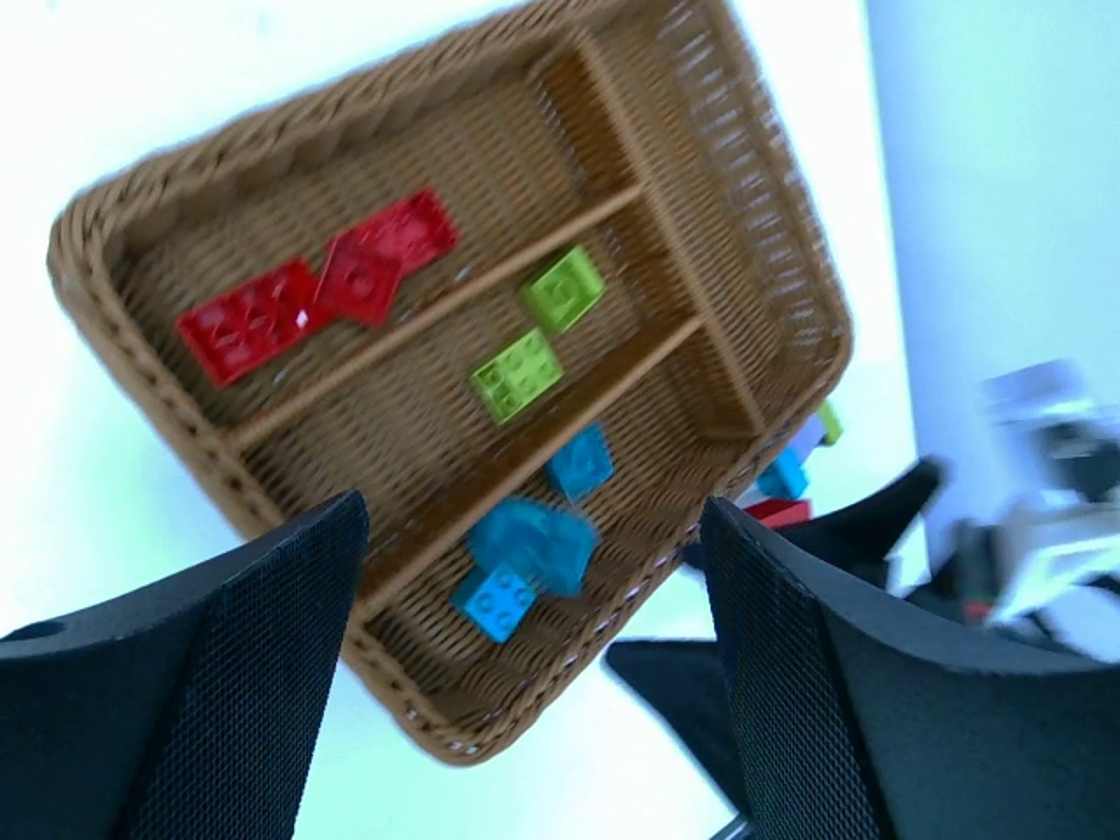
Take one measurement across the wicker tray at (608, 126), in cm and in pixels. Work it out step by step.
Physical span ~ 28.7 cm
Edge pixels: (333, 84), (689, 527)
Span in the image = sqrt((689 - 333)**2 + (527 - 84)**2) = 568 px
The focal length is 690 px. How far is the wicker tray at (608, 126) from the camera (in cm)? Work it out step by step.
Distance = focal length * physical span / span in the image = 690 * 28.7 / 568 = 34.9 cm
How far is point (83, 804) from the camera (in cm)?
6.6
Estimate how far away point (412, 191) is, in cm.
35.5
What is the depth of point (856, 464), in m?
0.595
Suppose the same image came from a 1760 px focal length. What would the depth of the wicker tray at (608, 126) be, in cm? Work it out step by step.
Distance = focal length * physical span / span in the image = 1760 * 28.7 / 568 = 88.9 cm
